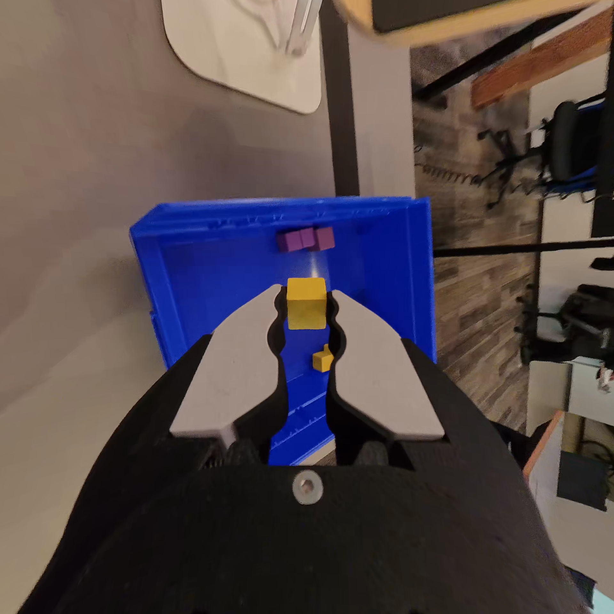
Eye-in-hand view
[request] Distance of the surface at [60, 149] from the lens? (Unit: cm) Digits only.
[reply] 19.0
[request] Given the surface at [457, 24] and the surface at [19, 169], return the one closer to the camera.
[reply] surface at [457, 24]
[request] Could you estimate how much farther the surface at [533, 346] is from the camera than the surface at [241, 434]? (Unit: cm) Digits only.
[reply] 345.1
